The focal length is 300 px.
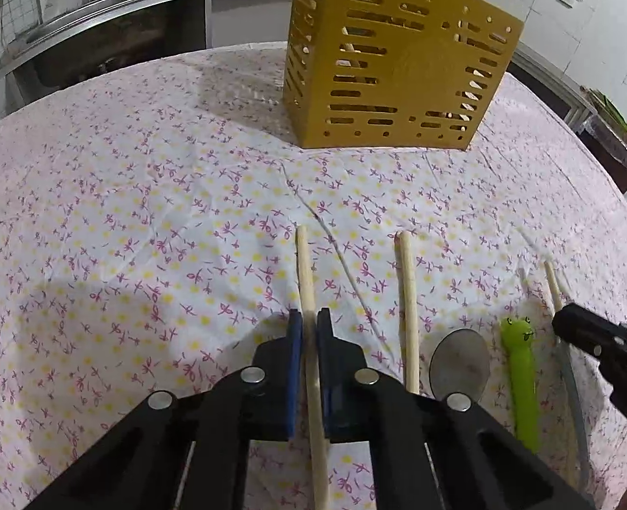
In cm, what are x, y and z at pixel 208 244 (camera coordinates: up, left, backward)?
(0.5, 5.3, -14.3)

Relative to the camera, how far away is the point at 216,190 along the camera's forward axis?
16.1 cm

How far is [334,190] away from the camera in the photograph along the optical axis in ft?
0.570

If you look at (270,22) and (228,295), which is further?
(270,22)

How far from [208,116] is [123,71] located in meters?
0.166

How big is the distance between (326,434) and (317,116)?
170 mm

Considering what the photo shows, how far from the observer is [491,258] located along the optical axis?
0.549 feet

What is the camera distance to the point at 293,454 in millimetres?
101

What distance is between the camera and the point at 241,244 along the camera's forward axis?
0.146m

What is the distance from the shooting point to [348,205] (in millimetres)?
169

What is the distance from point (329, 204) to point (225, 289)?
7.6 cm

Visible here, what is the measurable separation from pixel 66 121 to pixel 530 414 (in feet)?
1.326

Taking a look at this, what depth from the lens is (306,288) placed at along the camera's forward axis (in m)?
0.138

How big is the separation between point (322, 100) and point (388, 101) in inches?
1.77

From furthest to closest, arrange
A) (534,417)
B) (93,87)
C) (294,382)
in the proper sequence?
(93,87) > (534,417) > (294,382)

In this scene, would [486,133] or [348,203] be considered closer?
[348,203]

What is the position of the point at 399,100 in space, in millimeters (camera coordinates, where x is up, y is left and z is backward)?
(102, -58, -173)

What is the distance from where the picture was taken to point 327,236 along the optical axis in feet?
0.512

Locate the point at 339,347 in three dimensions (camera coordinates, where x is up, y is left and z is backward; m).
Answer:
(-0.031, -0.009, -0.097)

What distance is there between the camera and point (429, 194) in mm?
186

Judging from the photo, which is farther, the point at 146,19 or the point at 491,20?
the point at 146,19

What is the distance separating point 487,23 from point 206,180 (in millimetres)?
210

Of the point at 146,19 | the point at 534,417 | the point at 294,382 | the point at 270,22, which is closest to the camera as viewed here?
the point at 294,382
